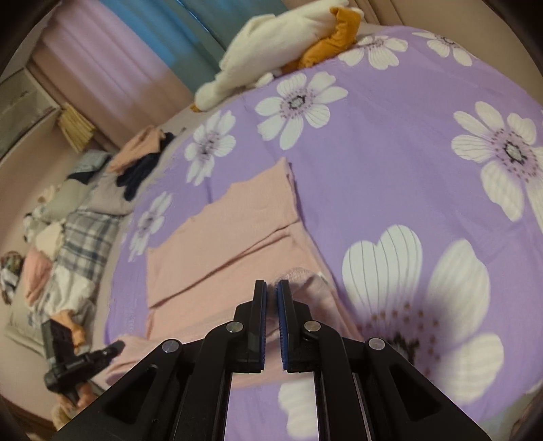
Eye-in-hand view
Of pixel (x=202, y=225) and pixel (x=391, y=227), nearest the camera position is pixel (x=391, y=227).
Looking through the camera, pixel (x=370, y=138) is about 0.276 meters away.
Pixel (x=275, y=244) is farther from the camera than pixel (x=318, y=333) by 0.199 meters.
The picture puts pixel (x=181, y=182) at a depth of 0.616 meters.
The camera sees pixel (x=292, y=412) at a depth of 0.149 meters.
